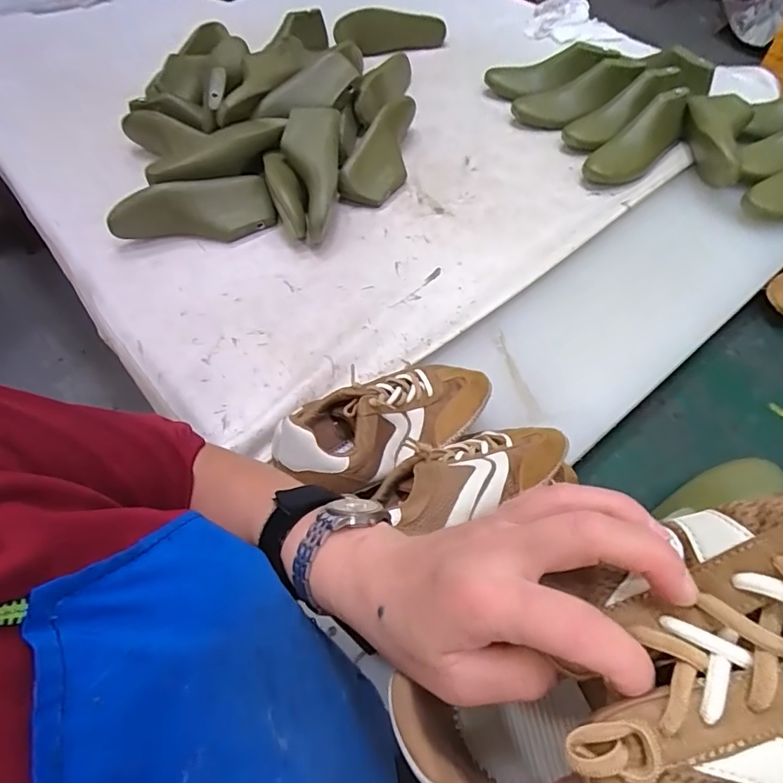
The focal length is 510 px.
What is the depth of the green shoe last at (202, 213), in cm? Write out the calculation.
Edge pixels: (106, 220), (274, 205)
Physical span ≈ 28.5 cm
Span in the image = √((274 − 106)² + (220 − 205)²) = 169 px
Depth = focal length × physical span / span in the image = 510 × 28.5 / 169 = 86.0 cm
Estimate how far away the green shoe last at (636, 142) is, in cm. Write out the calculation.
Edge pixels: (586, 181), (689, 91)
Physical span ≈ 24.8 cm
Span in the image = √((689 − 586)² + (181 − 91)²) = 137 px
Depth = focal length × physical span / span in the image = 510 × 24.8 / 137 = 92.3 cm
